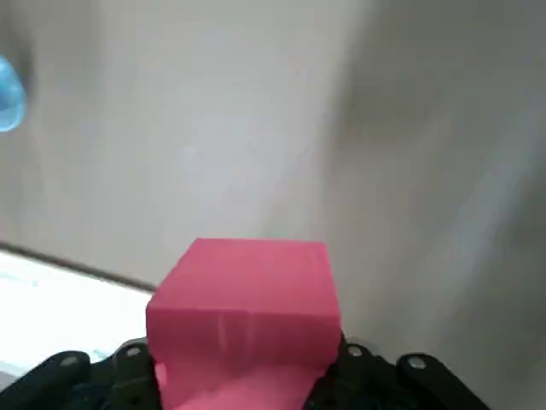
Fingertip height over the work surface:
178 mm
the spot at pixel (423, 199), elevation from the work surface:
0 mm
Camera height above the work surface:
301 mm
